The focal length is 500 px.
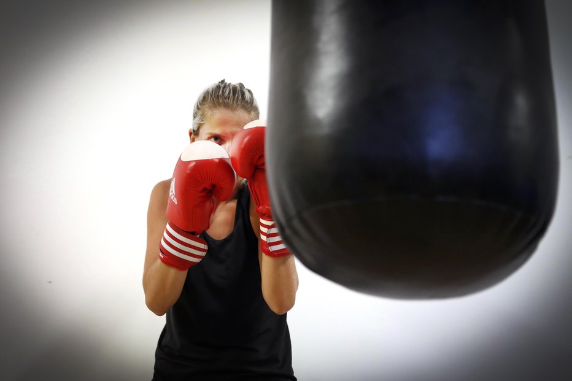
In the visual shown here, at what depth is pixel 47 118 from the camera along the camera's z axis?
2510 mm

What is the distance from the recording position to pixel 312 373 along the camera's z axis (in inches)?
90.4

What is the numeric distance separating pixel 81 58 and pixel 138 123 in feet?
1.42

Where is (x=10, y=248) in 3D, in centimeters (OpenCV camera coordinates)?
(-136, 29, 247)

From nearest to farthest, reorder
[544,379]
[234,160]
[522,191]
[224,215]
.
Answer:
[522,191], [234,160], [224,215], [544,379]

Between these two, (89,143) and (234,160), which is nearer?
(234,160)

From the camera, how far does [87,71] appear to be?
2520mm

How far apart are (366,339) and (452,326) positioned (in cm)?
43

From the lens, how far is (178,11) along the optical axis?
8.41 ft

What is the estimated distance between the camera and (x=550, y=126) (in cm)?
67

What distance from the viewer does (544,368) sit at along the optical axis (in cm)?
236

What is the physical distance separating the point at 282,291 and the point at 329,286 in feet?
3.50

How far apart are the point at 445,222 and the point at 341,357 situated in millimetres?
1905

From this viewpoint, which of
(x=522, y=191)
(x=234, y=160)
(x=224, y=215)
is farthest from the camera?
(x=224, y=215)

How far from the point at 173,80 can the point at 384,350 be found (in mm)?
1685

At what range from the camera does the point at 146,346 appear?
7.60 feet

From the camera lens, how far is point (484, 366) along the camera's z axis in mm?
2371

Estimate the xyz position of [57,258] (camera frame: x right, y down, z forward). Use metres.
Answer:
(-1.12, 0.33, 2.44)

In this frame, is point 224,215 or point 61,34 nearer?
point 224,215

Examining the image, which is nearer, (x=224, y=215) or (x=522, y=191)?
(x=522, y=191)

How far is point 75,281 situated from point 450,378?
1.85m

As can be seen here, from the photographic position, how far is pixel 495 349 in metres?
2.39

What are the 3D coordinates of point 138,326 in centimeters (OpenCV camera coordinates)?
(-70, 64, 236)
